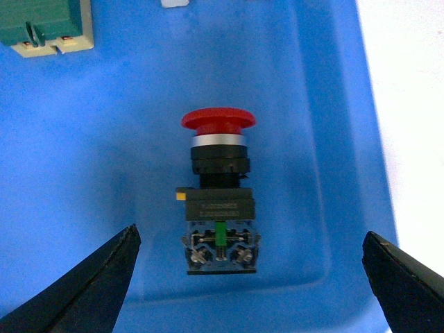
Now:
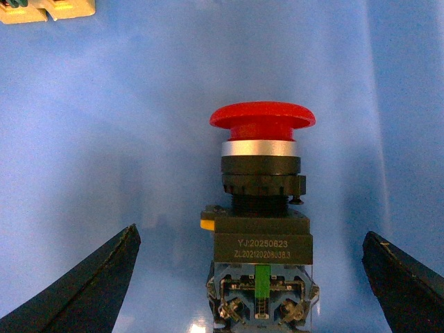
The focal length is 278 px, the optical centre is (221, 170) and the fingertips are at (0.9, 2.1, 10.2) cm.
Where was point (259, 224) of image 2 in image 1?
[217, 193]
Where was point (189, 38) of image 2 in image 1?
[168, 61]
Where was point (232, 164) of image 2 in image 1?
[197, 152]
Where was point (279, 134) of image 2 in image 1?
[230, 130]
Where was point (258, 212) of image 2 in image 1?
[217, 185]
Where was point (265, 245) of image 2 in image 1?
[221, 207]
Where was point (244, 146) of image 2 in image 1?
[205, 138]
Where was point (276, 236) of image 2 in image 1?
[228, 201]
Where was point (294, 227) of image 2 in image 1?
[241, 194]
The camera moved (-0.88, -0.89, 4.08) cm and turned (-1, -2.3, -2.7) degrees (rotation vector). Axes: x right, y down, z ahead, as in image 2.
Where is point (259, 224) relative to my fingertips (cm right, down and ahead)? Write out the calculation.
In image 1: (217, 193)
Lens distortion: small
With the camera's turn undone = (217, 193) rotated by (1, 2.3, 2.7) degrees = (227, 188)
Shift in y = 188 − 224 = -36 px
Pixels from centre = 188 − 170 = 18 px
Depth = (focal length × move down − pixels from centre × move ahead) / shift = (278 × (-0.89) − 18 × 4.08) / (-36) = (-247.42 − 73.44) / (-36) = -320.86 / (-36) = 8.9 cm
Right of the camera = (x − centre x) × depth / focal length = (259 − 221) × 8.9 / 278 = 1.2 cm
Down from the camera = (y − centre y) × depth / focal length = (224 − 170) × 8.9 / 278 = 1.7 cm
From the fingertips = (right, down, depth) − fingertips = (1.2, 1.7, 8.9) − (0.9, 2.1, 10.2) = (0.3, -0.4, -1.3) cm
If I closed now, would that point be between the fingertips? yes
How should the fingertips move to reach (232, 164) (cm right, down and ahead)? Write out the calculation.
In image 1: (197, 152)
Lens distortion: small
With the camera's turn undone = (197, 152) rotated by (1, 2.3, 2.7) degrees = (209, 146)
Shift in x = 209 − 232 = -23 px
Pixels from centre = 209 − 221 = -12 px
Depth = (focal length × move right − pixels from centre × move ahead) / shift = (278 × (-0.88) − (-12) × 4.08) / (-23) = (-244.64 − (-48.96)) / (-23) = -195.68 / (-23) = 8.5 cm
Right of the camera = (x − centre x) × depth / focal length = (232 − 221) × 8.5 / 278 = 0.3 cm
Down from the camera = (y − centre y) × depth / focal length = (164 − 170) × 8.5 / 278 = -0.2 cm
From the fingertips = (right, down, depth) − fingertips = (0.3, -0.2, 8.5) − (0.9, 2.1, 10.2) = (-0.6, -2.3, -1.7) cm
If I closed now, would that point be between the fingertips? no
